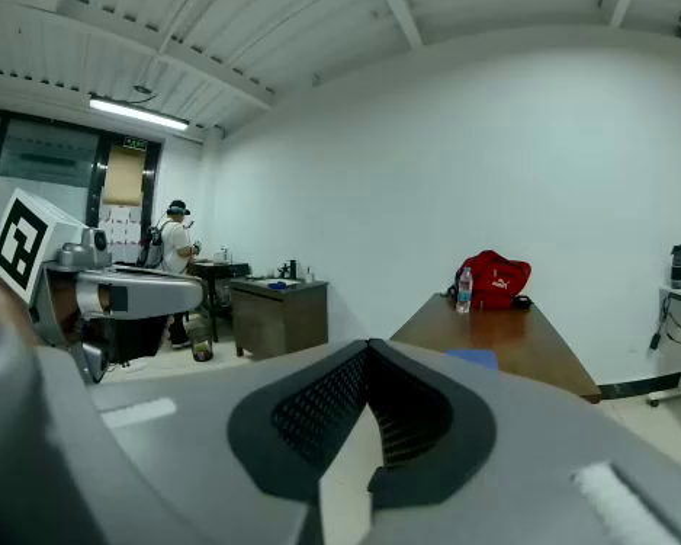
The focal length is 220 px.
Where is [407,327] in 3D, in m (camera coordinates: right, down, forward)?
(0.262, 0.226, 0.852)

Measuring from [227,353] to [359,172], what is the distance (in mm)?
2080

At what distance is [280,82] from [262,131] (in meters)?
0.62

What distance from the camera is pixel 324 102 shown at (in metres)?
1.70

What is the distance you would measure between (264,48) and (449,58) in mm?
1686

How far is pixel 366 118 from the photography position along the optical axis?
4.812 ft

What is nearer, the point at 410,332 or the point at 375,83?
the point at 410,332

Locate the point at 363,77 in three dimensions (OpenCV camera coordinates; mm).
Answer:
(151, -1650, 1433)

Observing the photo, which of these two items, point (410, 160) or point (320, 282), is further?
point (320, 282)

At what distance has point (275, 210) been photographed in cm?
217.6

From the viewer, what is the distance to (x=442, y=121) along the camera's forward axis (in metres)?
1.14

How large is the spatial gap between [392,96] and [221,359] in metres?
2.70

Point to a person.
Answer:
(176, 234)

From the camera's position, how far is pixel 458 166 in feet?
3.74

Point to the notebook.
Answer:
[474, 359]

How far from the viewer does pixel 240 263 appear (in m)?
2.46

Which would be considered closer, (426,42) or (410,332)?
(410,332)

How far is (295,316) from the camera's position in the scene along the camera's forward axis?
1.63 meters

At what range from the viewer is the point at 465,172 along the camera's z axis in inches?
44.09
